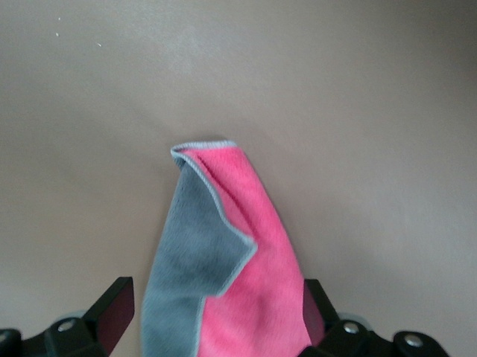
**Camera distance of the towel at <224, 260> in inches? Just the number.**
9.8

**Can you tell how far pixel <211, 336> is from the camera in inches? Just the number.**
10.7

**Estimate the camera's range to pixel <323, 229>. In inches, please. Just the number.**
10.1

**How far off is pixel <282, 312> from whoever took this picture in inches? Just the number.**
10.4

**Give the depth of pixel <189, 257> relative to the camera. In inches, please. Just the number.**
10.0

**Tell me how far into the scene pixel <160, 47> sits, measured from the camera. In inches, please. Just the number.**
9.6

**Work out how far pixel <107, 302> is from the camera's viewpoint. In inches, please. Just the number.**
4.8

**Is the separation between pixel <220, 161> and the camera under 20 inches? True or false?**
true

